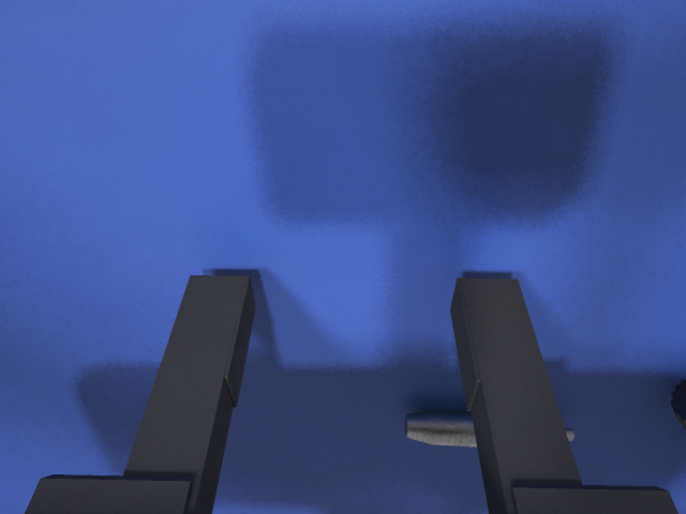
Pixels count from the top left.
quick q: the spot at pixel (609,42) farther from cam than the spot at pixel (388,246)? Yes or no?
No.
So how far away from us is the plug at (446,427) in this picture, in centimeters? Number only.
13.5
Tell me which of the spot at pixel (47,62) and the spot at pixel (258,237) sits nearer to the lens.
spot at pixel (47,62)
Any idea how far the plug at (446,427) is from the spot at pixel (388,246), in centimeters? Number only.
5.8
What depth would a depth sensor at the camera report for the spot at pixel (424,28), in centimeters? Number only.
7.9
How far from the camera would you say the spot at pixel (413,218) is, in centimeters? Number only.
10.1
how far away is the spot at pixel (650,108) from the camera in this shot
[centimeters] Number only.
8.6
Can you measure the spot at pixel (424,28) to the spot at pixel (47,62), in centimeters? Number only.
6.1
